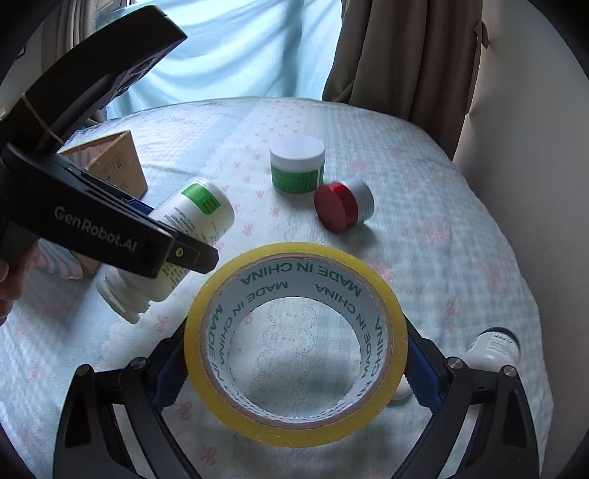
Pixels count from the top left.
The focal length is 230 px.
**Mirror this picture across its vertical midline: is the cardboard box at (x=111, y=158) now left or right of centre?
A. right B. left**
A

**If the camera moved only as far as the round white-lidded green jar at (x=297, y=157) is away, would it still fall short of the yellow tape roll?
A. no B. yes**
A

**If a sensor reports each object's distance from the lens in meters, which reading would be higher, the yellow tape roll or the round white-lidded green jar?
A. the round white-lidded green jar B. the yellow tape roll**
A

